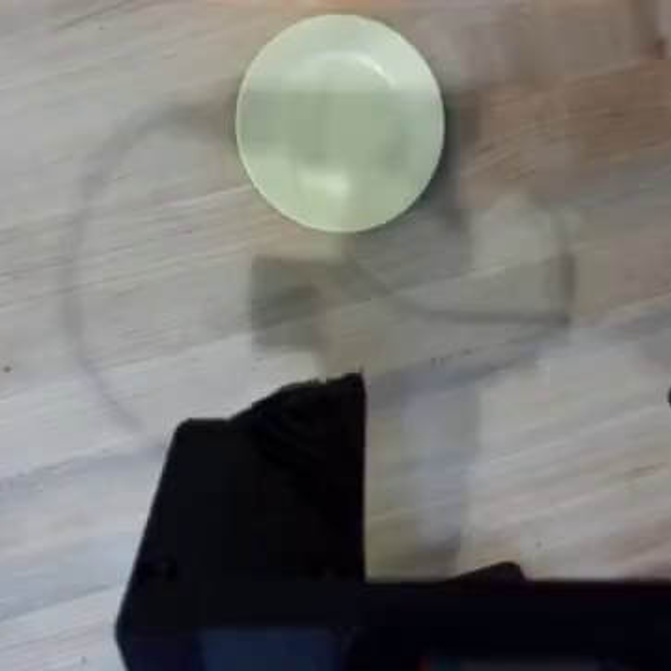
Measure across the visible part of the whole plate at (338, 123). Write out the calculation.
Physical size ~ 11.5 cm
Edges: (235, 123), (444, 123)
Size in the image = 444 - 235 = 209 px
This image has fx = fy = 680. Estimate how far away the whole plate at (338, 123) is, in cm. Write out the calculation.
Depth = focal length * physical size / size in the image = 680 * 11.5 / 209 = 37.4 cm
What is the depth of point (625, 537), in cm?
46.0
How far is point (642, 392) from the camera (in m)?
0.44
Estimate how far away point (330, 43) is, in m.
0.37
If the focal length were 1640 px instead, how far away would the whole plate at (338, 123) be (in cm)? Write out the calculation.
Depth = focal length * physical size / size in the image = 1640 * 11.5 / 209 = 90.2 cm
